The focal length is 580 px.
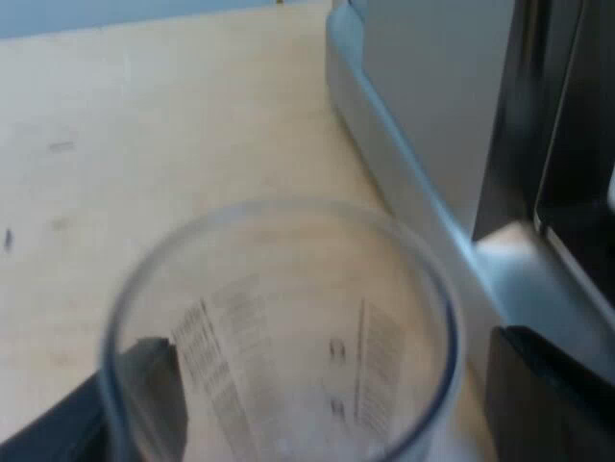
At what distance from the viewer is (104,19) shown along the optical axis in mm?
434

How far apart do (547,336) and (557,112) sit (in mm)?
61

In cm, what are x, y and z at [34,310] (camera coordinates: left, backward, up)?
(11.4, -23.9, -2.6)

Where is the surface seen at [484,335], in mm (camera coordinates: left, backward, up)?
(-52, -180, -28)

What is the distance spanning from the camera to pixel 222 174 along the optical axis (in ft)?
0.977

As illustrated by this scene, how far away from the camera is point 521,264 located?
0.174 metres

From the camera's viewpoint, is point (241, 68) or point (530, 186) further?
point (241, 68)

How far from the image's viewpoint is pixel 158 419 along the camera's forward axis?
0.106 meters

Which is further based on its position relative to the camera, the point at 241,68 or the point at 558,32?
the point at 241,68

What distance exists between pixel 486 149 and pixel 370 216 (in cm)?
10.5

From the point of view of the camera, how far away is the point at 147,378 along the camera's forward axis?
0.102 metres

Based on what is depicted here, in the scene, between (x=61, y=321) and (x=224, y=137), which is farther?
(x=224, y=137)

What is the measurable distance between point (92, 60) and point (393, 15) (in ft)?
0.806

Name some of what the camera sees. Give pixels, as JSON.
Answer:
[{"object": "clear measuring glass", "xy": [288, 327]}]

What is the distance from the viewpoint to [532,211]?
0.593 feet

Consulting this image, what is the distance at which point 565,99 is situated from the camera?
0.156 metres

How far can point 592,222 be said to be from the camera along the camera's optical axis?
0.181 m

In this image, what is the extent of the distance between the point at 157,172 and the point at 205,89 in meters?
0.082
